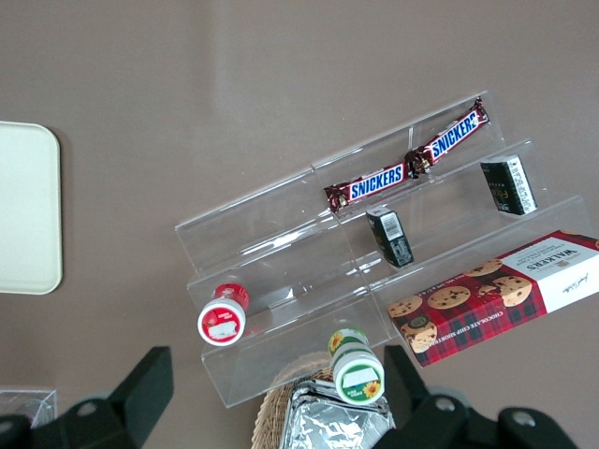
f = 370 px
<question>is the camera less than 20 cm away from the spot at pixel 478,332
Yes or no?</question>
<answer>No.</answer>
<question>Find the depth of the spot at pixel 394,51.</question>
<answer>About 56 cm.</answer>
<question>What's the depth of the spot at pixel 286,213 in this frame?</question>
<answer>About 58 cm.</answer>
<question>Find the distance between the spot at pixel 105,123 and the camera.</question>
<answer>About 55 cm.</answer>
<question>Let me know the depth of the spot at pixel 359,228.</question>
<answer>About 60 cm.</answer>
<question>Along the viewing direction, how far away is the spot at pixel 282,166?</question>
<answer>About 57 cm.</answer>
